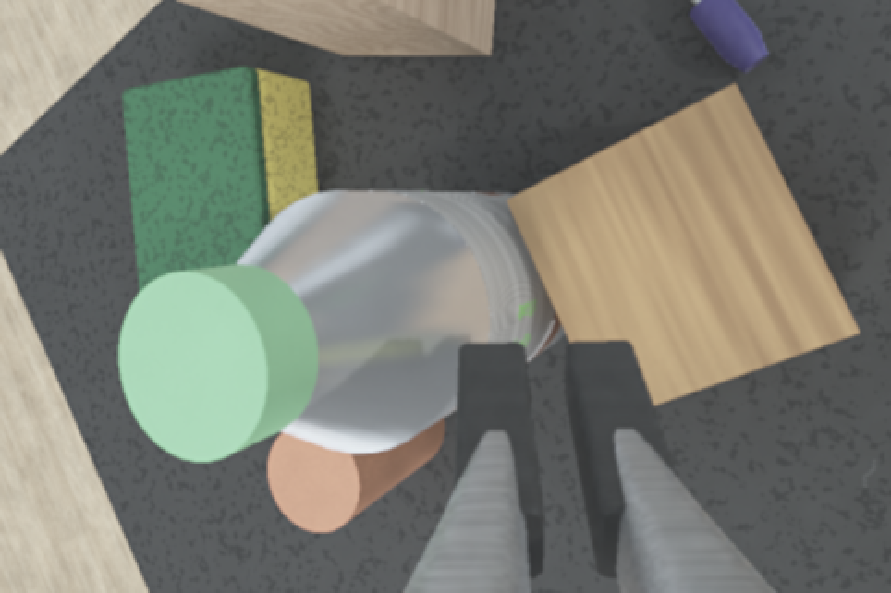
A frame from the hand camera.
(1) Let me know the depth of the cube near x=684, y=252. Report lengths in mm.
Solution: around 164 millimetres
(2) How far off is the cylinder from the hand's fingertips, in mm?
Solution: around 110 millimetres
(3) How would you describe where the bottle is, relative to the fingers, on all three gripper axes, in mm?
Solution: 36 millimetres left, 4 millimetres up and 8 millimetres forward
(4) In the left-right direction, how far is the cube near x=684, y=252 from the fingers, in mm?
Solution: 36 millimetres right
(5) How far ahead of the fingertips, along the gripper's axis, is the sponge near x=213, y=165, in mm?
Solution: around 134 millimetres
